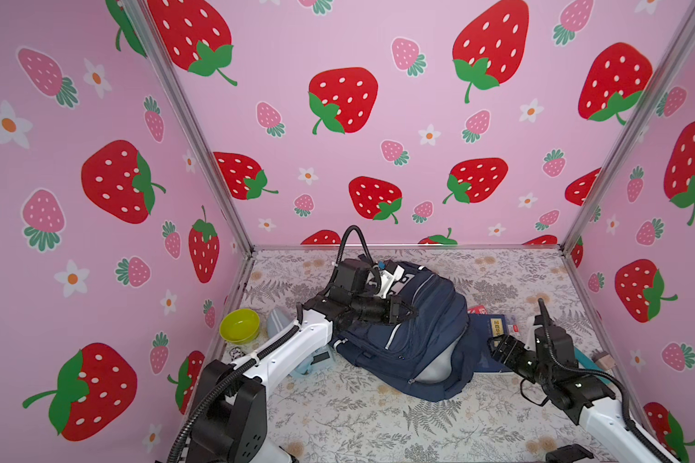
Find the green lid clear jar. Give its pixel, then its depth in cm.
(240, 329), 100.9 cm
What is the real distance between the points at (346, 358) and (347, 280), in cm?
33.2
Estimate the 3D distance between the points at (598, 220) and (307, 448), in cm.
111.7
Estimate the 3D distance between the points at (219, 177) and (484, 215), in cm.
87.5
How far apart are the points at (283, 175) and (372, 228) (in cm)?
34.9
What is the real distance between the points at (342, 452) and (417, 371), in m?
0.264
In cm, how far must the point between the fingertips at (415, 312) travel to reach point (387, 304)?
10.6
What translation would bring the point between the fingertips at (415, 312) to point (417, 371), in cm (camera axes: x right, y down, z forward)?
0.5, 14.3, 0.7
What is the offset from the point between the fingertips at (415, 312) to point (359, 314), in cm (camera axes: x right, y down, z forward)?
-12.7, -0.5, -8.8
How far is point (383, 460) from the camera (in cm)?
79.6
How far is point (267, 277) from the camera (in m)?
1.158
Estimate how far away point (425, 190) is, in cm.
111.1
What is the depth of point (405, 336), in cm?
79.2
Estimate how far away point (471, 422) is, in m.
0.847
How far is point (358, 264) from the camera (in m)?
0.686
